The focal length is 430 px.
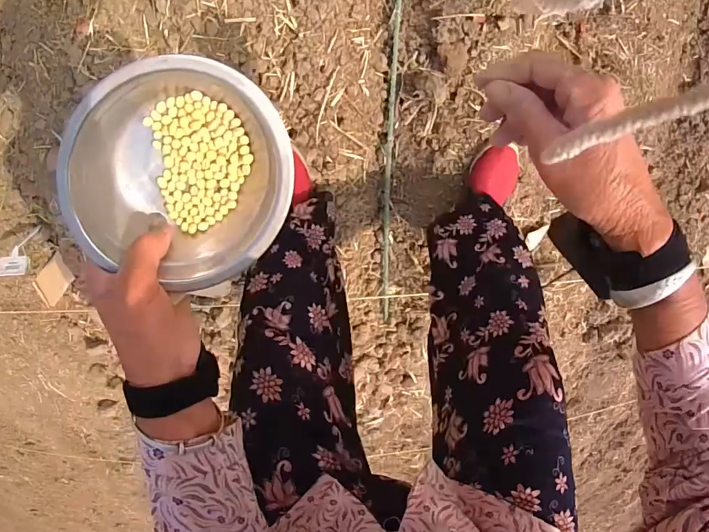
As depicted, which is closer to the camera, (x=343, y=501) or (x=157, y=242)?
(x=157, y=242)

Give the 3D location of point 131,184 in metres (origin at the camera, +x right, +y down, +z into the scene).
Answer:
(-0.156, -0.055, 0.261)

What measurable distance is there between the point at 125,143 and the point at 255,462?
33.8 cm

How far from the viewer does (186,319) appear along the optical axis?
273 millimetres

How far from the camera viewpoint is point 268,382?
1.525 feet

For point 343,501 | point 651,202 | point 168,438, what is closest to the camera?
point 651,202

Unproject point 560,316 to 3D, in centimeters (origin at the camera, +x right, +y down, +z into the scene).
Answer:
(62.0, 15.5, 117.2)

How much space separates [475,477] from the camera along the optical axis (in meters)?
0.421

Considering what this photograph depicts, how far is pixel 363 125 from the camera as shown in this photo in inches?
30.45

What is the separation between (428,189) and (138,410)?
2.328 ft

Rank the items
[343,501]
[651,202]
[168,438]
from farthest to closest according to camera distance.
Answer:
[343,501], [168,438], [651,202]

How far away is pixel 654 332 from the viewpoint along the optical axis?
212 mm

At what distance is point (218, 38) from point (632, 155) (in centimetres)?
66.0

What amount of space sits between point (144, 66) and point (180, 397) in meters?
0.202

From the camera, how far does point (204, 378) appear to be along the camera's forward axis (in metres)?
0.282

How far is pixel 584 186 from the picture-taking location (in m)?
0.206

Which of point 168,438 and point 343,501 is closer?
point 168,438

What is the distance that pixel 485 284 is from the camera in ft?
1.994

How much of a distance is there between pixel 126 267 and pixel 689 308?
1.131ft

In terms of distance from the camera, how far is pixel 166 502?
0.788ft

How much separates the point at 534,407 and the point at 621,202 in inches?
11.67

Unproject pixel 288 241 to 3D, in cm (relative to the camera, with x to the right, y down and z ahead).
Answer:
(-10.7, -3.9, 68.3)

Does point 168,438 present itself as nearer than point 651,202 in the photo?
No
